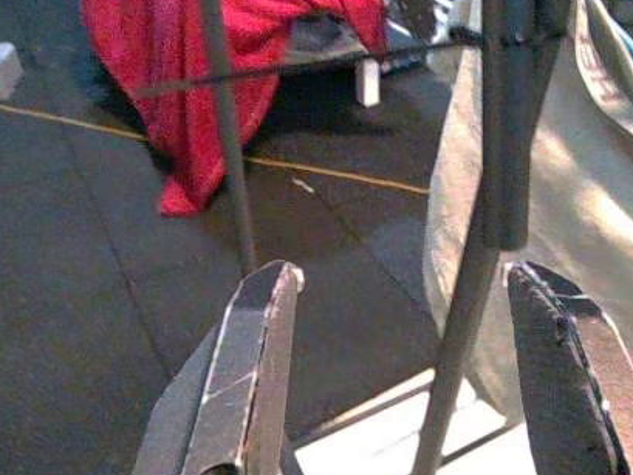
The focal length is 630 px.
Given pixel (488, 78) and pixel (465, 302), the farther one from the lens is pixel (465, 302).
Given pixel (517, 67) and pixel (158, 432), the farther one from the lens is pixel (517, 67).
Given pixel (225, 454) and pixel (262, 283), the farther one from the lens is pixel (262, 283).
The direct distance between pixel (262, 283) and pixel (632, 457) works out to 6 cm.
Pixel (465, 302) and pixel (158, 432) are 24 cm apart.
